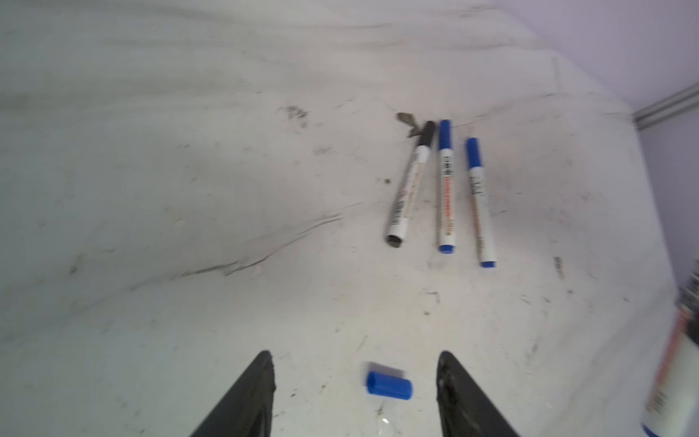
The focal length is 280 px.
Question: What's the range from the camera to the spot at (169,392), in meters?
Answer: 0.164 meters.

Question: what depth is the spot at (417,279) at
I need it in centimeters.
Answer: 24.9 centimeters.

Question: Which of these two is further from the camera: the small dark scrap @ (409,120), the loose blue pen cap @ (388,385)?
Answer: The small dark scrap.

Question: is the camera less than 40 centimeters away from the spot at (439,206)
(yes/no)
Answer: Yes.

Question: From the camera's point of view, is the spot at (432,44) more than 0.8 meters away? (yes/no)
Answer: No.

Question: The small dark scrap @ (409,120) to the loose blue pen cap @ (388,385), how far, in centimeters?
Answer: 23.1 centimeters.

